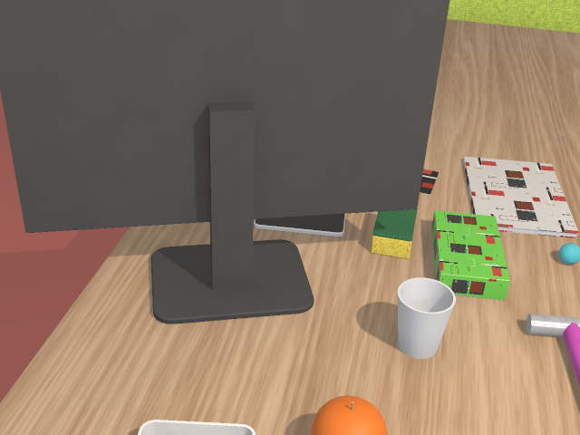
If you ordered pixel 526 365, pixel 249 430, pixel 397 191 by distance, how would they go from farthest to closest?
1. pixel 397 191
2. pixel 526 365
3. pixel 249 430

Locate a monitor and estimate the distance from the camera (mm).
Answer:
(217, 128), 905 mm

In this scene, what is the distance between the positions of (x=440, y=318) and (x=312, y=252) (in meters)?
0.286

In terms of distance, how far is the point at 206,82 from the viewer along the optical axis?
90.0cm

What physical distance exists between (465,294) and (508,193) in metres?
0.311

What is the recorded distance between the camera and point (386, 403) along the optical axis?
2.903ft

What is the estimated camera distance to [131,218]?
3.224ft

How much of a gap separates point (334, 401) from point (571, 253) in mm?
520

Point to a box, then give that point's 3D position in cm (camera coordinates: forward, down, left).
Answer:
[469, 255], at (109.0, 5.5, -26.3)

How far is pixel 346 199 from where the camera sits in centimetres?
102.7

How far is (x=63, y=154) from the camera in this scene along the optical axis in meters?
0.917

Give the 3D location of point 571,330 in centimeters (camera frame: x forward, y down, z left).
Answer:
(97.5, 14.7, -36.8)

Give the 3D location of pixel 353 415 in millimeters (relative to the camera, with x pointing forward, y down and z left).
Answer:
(768, 204, -66)

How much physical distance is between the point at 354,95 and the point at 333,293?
0.286 m

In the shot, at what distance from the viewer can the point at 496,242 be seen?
3.680 feet

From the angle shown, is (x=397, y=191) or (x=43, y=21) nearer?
(x=43, y=21)

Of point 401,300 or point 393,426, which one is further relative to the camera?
point 401,300

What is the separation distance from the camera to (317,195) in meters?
1.015

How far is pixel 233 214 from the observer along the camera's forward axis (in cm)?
97.6
